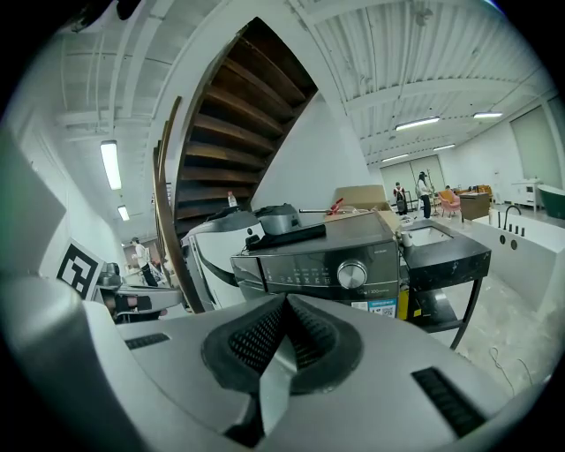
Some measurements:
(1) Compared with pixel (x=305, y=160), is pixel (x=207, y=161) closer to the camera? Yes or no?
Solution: yes
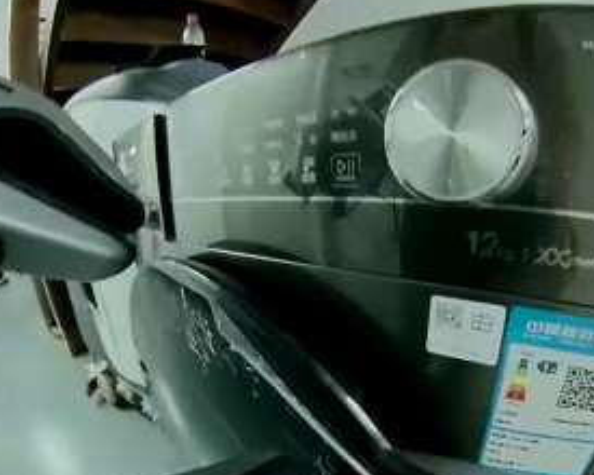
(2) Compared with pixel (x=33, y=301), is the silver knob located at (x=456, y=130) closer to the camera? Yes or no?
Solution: yes
